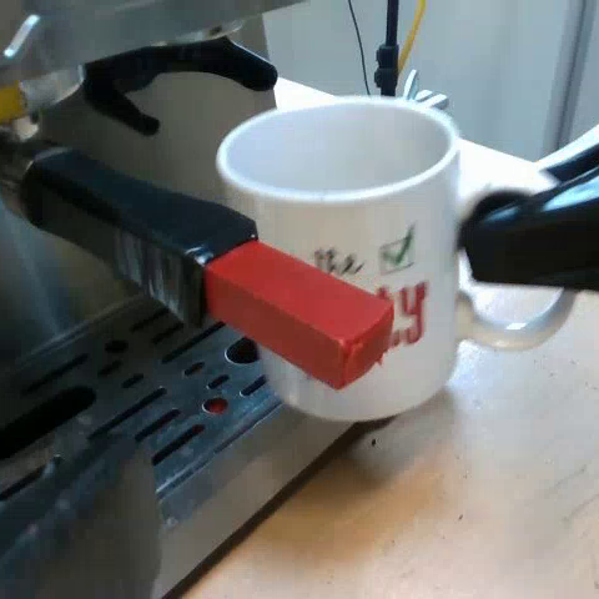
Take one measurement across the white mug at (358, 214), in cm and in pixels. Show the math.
True size ≈ 11.7 cm
Edges: (305, 108), (443, 384)
Apparent size = √((443 - 305)² + (384 - 108)²) = 309 px
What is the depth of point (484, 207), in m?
0.256
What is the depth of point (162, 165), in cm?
38.6
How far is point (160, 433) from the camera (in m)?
0.332
